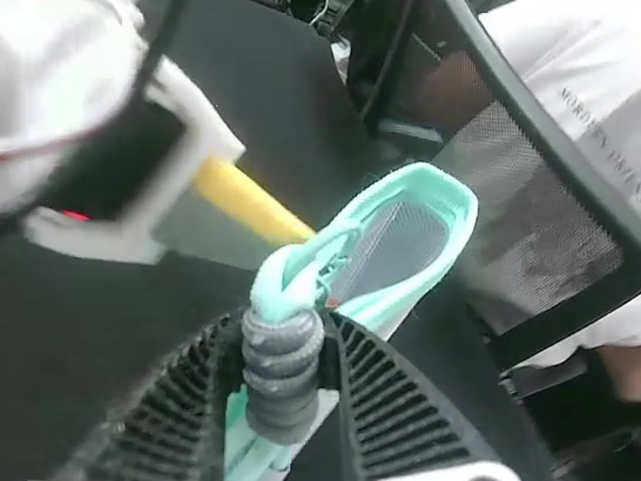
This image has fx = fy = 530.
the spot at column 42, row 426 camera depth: 27.4 cm.
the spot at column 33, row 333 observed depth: 29.8 cm.
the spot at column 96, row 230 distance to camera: 11.9 cm.
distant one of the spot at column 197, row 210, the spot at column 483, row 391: The spot at column 483, row 391.
